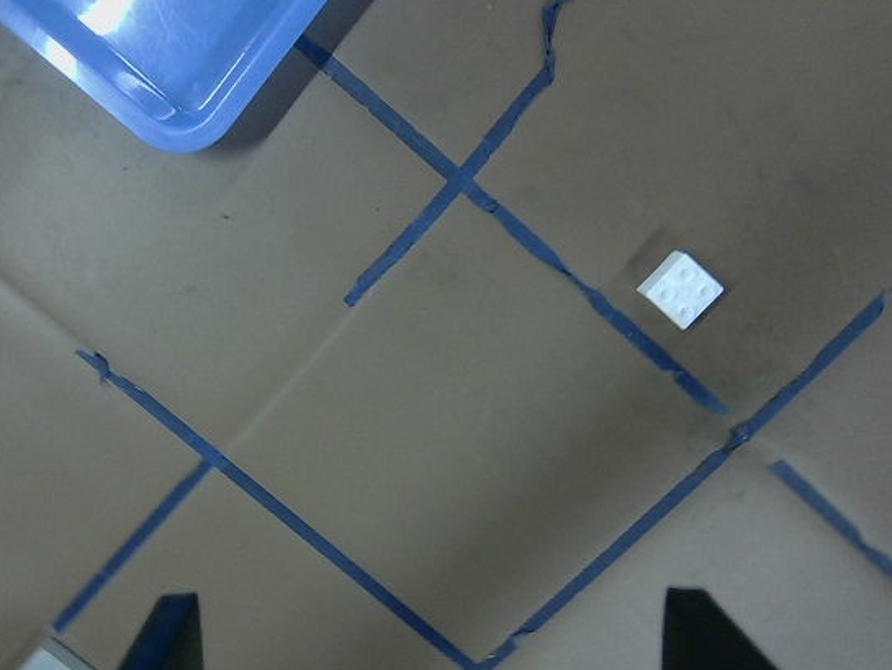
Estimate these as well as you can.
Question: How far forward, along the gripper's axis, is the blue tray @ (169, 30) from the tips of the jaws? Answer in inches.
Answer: around 12.0 in

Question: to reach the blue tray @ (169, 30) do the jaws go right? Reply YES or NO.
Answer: NO

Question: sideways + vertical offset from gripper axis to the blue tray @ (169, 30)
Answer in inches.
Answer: 5.2 in to the left; 8.3 in up

